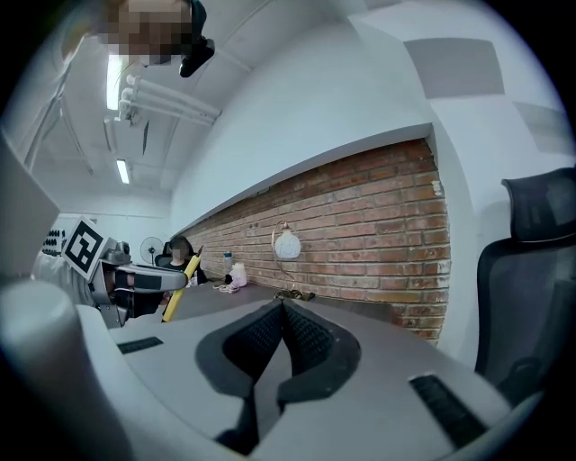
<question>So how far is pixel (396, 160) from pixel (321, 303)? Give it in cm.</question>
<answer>72.1</answer>
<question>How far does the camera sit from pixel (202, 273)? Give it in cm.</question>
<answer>121.0</answer>
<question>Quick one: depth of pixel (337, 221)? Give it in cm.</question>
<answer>62.5</answer>
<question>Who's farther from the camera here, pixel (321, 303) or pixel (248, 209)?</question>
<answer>pixel (248, 209)</answer>
